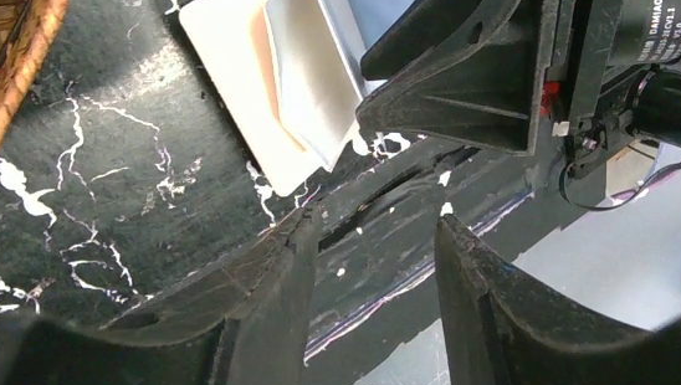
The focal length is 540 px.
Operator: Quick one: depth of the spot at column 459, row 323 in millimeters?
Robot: 104
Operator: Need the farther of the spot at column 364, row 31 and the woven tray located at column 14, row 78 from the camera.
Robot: spot at column 364, row 31
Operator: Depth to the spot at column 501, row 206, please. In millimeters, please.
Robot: 421
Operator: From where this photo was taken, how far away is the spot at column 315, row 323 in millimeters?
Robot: 365
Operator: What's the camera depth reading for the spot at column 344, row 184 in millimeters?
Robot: 332
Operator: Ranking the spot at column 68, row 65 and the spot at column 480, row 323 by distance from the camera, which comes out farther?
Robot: spot at column 68, row 65
